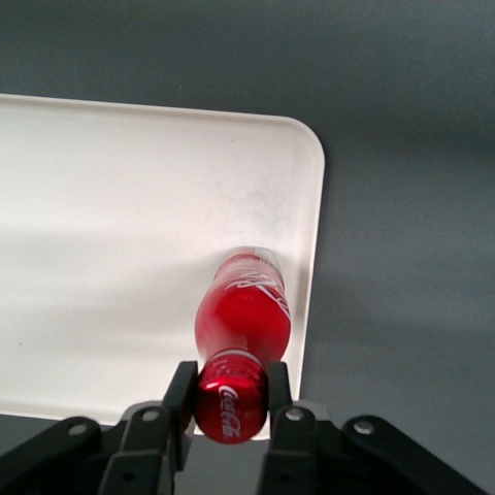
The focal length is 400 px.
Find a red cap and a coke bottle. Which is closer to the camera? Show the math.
Red cap: at (232, 389), depth ≈ 12.9 cm
Coke bottle: at (243, 319), depth ≈ 17.9 cm
Depths: 12.9 < 17.9
Closer: red cap
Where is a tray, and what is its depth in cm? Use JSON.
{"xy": [78, 222], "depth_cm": 32.2}
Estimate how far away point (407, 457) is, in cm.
9.0
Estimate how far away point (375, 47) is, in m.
0.298
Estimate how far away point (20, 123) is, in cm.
31.1
